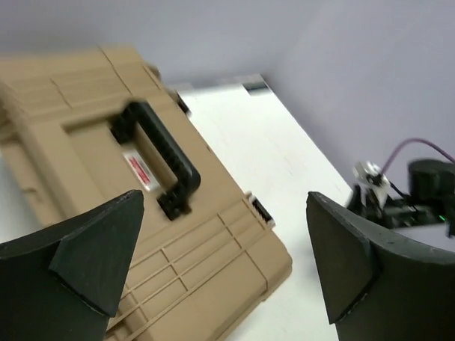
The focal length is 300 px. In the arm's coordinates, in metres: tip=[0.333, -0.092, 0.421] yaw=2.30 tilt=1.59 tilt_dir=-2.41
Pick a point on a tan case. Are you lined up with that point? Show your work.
Tan case: pixel (203, 268)
Spot straight below the gripper: (133, 306)
Offset right in the picture ≈ 0.075 m
Offset up in the picture ≈ 0.054 m
Picture right, in the arm's axes = (cos(yaw), sin(yaw)) = (cos(2.30), sin(2.30)) = (-0.666, 0.746)
Picture up, in the arm's axes = (-sin(yaw), cos(yaw)) = (-0.746, -0.666)
Move = offset right × picture right + offset up × picture up = 0.075 × (-0.666, 0.746) + 0.054 × (-0.746, -0.666) = (-0.090, 0.020) m
Goal = tip + move = (0.333, -0.092) + (-0.090, 0.020) = (0.243, -0.072) m
Length of the move = √((-0.090)² + 0.020²) = 0.092 m
Lined up (within 0.02 m)? 0.092 ≥ 0.02, so no
